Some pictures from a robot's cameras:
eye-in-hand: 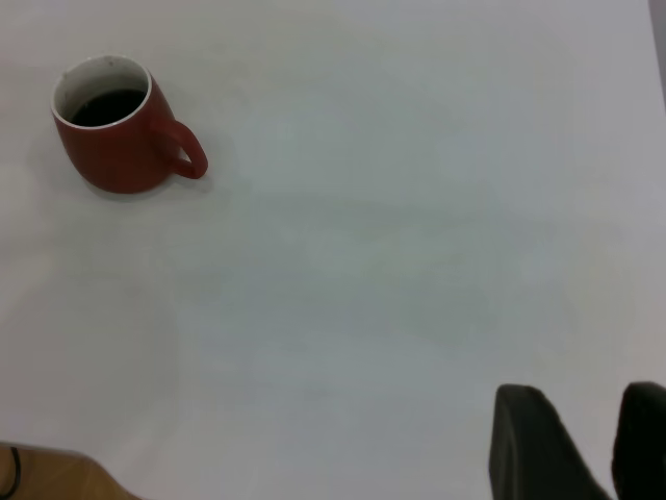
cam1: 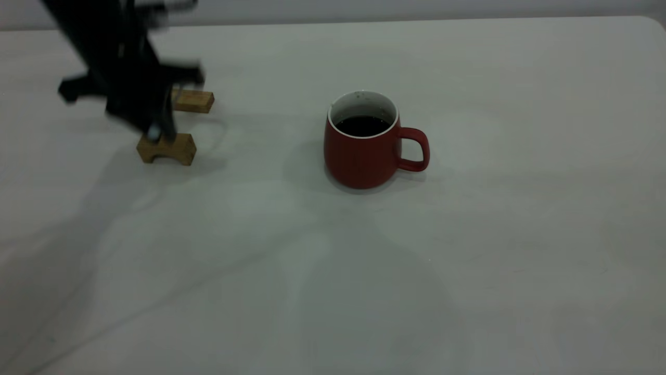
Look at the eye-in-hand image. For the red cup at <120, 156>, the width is 9.5 cm.
